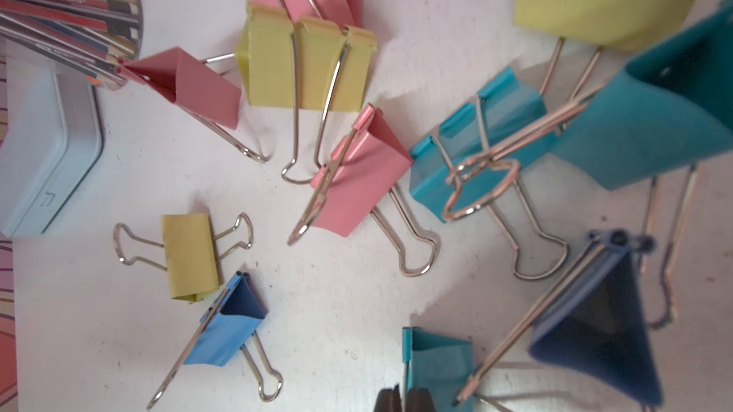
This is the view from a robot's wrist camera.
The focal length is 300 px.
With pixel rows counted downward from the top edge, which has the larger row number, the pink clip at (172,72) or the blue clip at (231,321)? The blue clip
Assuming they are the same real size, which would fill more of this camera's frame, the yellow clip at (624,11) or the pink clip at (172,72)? The yellow clip
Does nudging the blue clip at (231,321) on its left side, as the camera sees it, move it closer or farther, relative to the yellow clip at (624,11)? Closer
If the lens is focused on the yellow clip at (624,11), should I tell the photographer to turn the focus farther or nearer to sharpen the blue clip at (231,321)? Farther
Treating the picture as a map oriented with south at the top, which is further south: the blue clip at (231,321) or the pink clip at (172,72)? The pink clip
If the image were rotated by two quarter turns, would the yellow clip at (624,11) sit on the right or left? Left
